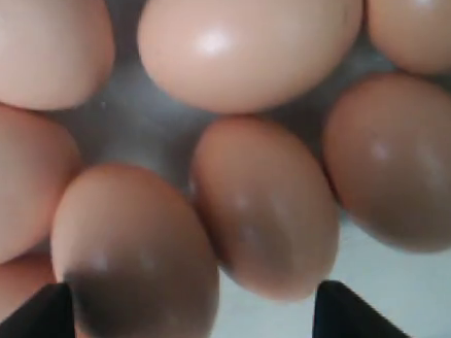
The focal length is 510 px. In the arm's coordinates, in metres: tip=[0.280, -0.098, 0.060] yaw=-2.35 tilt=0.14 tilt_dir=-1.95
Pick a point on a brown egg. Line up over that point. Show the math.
Brown egg: at (408, 157)
Where the gripper would land: (193, 318)
Gap right in the image ≈ 0.055 m
Gap up in the image ≈ 0.036 m
Image right, in the arm's axes = (cos(yaw), sin(yaw)) = (cos(-2.35), sin(-2.35)) = (-0.703, -0.711)
Image up, in the arm's axes = (-sin(yaw), cos(yaw)) = (0.711, -0.703)
Move = gap right × image right + gap up × image up = 0.055 × (-0.703, -0.711) + 0.036 × (0.711, -0.703) = (-0.013, -0.064) m
Target = tip + move = (0.280, -0.098) + (-0.013, -0.064) = (0.267, -0.162) m
Length of the move = √((-0.013)² + (-0.064)²) = 0.065 m
Already lined up (within 0.02 m)? 0.065 ≥ 0.02, so no
